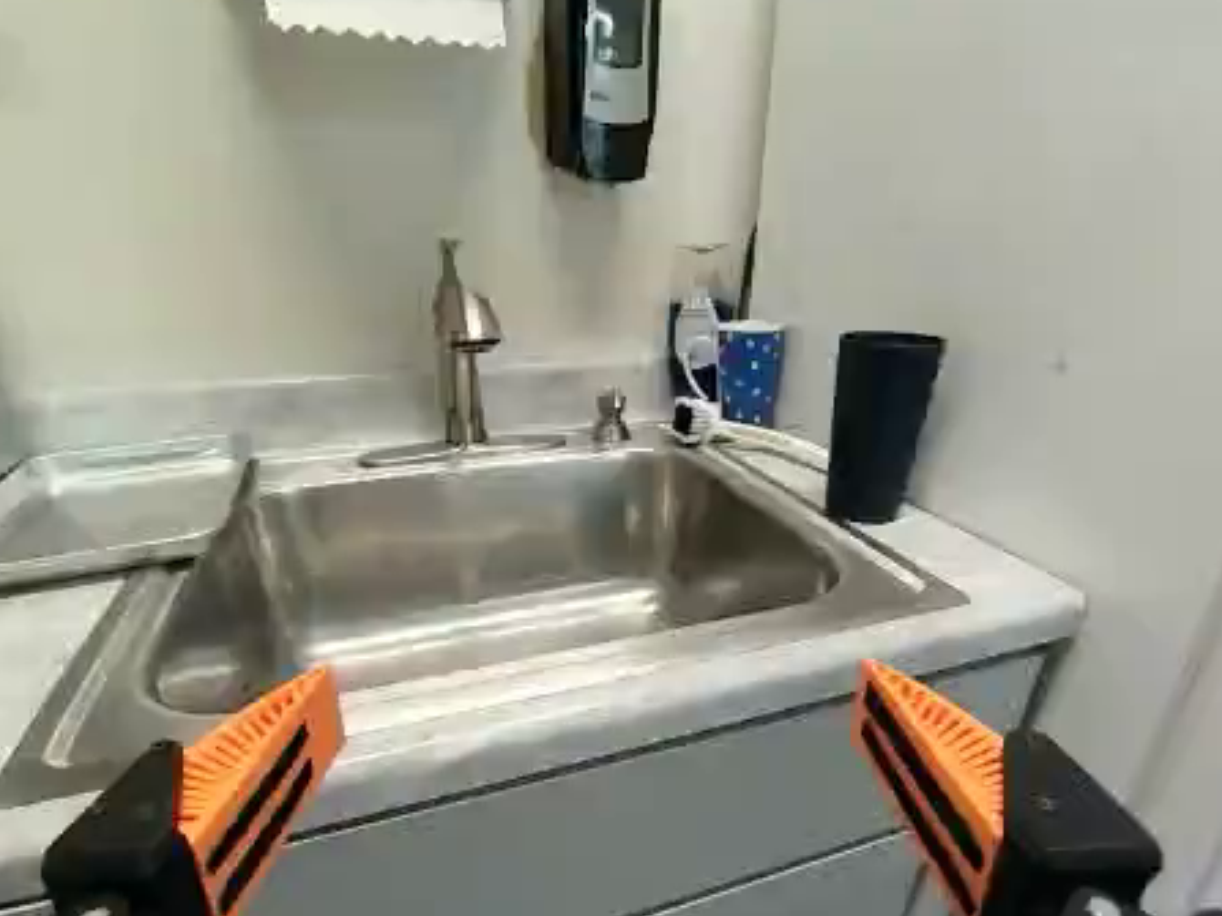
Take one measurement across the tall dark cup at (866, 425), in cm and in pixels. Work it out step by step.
Actual size ≈ 7.9 cm
Edge pixels: (833, 422), (923, 431)
Size in pixels = √((923 − 833)² + (431 − 422)²) = 90 px
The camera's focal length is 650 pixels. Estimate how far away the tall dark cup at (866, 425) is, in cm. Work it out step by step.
Distance = focal length × actual size ÷ size in pixels = 650 × 7.9 ÷ 90 = 57.1 cm
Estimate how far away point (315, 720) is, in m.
0.168
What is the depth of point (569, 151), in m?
0.775
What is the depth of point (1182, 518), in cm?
43.8
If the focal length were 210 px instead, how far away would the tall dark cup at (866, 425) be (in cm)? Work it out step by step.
Distance = focal length × actual size ÷ size in pixels = 210 × 7.9 ÷ 90 = 18.4 cm
